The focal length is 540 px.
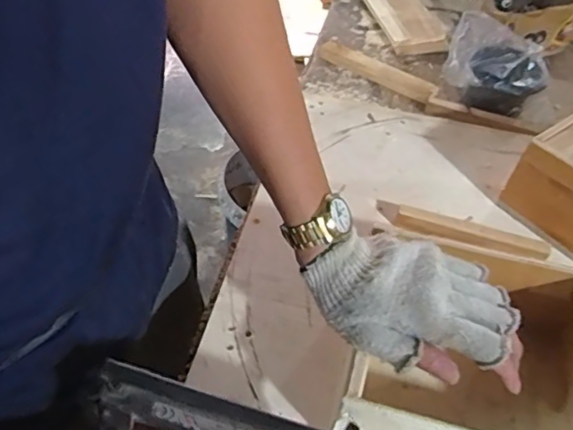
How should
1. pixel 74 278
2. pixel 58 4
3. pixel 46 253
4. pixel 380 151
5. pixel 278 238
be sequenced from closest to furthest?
pixel 58 4 → pixel 46 253 → pixel 74 278 → pixel 278 238 → pixel 380 151

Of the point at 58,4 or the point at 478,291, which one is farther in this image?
the point at 478,291

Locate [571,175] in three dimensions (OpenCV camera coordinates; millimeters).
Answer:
(281, -41, 586)

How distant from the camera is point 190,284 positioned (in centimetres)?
80.0

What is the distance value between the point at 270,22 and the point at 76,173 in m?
0.173

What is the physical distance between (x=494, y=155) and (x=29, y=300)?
0.599 metres

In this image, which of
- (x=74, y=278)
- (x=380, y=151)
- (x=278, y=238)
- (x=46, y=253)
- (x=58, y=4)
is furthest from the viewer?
(x=380, y=151)

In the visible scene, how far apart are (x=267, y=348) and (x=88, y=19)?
1.171 ft

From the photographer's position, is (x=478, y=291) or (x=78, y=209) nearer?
(x=78, y=209)

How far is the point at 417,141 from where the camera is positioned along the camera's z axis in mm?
735

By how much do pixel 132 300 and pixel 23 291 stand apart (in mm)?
161

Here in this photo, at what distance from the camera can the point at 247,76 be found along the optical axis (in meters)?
0.384

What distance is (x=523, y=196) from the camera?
64.1 centimetres

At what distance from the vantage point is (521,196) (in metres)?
0.644

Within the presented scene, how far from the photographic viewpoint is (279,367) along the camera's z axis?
51.6 centimetres

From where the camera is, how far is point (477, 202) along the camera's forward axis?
67.6 centimetres

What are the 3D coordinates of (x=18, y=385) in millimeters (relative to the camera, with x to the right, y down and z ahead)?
(-206, 130, 396)

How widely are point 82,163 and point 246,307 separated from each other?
0.922ft

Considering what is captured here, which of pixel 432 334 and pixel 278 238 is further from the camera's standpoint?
pixel 278 238

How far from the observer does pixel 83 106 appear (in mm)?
298

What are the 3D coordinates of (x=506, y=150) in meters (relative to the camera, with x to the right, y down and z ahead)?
(0.277, -0.084, 0.738)

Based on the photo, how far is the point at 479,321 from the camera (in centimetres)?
41.8

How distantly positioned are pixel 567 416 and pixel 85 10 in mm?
492
